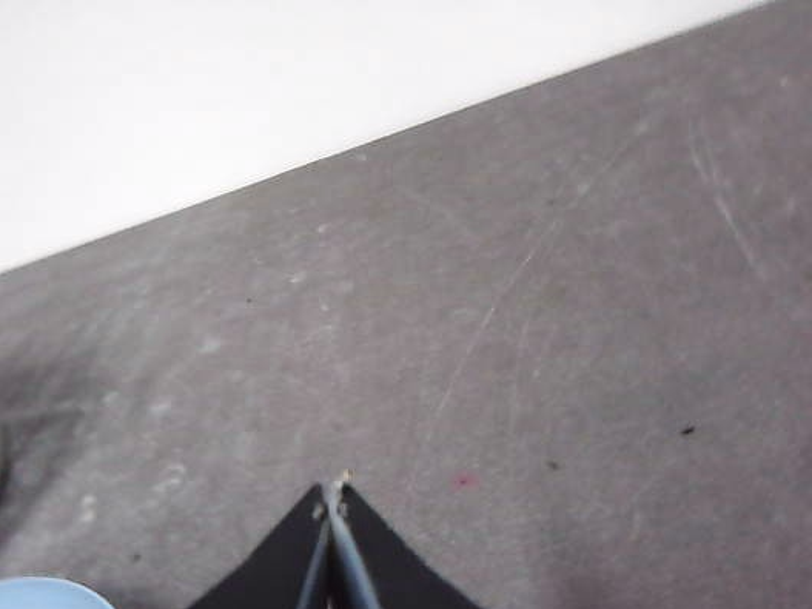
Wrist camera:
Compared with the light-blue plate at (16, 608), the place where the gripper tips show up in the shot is higher.
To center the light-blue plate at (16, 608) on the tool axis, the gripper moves 0.14m to the left and 0.14m down.
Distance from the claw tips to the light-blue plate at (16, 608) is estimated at 0.23m.
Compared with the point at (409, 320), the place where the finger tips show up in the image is lower.
